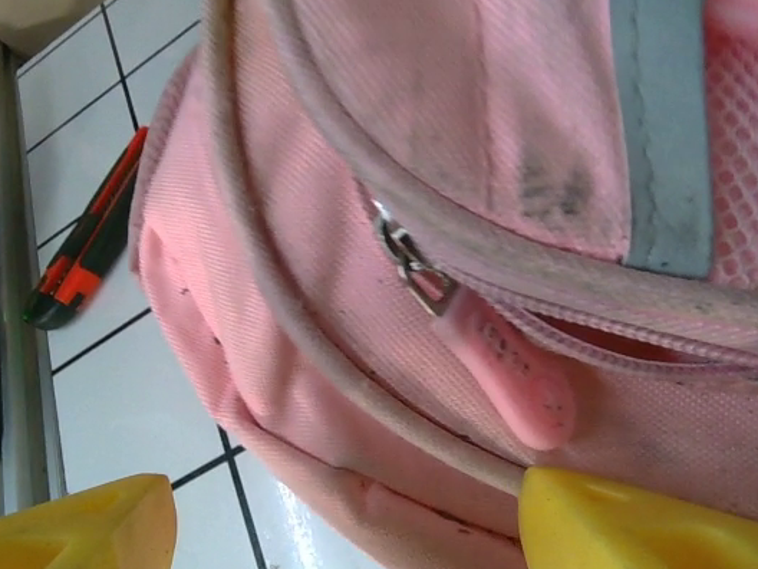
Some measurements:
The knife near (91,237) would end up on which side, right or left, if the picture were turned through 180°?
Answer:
right
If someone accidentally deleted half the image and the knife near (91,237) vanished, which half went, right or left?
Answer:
left
